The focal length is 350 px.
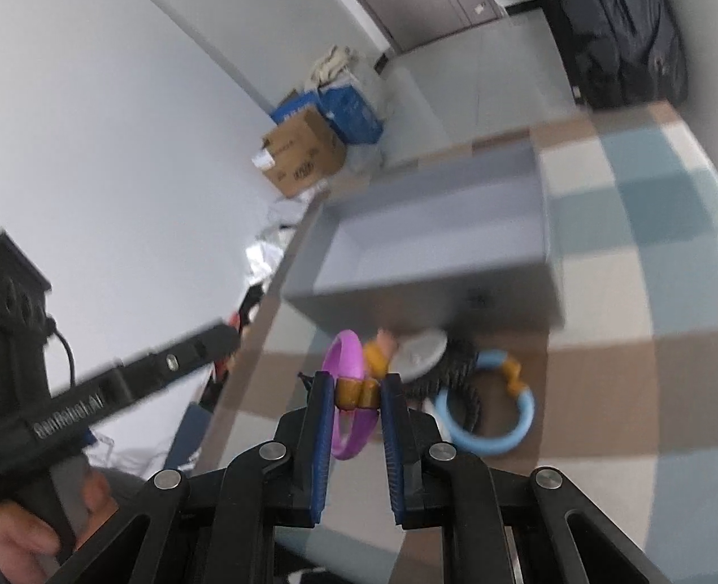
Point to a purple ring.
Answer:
[347, 358]

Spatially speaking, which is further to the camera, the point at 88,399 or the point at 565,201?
the point at 565,201

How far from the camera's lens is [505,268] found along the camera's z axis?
0.493 feet

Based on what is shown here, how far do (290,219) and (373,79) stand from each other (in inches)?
32.09

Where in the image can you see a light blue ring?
(488,432)

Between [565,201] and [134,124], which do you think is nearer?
[565,201]

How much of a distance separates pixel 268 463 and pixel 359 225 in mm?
250

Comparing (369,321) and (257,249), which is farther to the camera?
(257,249)

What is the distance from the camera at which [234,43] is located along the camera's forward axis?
116.9cm

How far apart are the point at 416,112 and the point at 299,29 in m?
0.850

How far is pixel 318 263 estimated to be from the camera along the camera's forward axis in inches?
10.99

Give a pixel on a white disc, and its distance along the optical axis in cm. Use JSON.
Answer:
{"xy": [426, 347], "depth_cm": 20.6}

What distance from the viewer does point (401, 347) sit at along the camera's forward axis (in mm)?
228

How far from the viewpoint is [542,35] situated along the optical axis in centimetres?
123.0

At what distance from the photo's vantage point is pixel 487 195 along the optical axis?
23.0 cm

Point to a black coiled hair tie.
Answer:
(462,370)

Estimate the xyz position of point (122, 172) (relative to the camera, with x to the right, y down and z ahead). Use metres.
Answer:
(-0.723, -0.368, 0.843)

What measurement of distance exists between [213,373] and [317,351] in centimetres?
88.8

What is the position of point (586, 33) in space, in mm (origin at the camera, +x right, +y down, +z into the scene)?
(292, -332, 281)

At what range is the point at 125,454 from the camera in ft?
2.571

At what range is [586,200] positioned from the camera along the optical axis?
0.677 ft
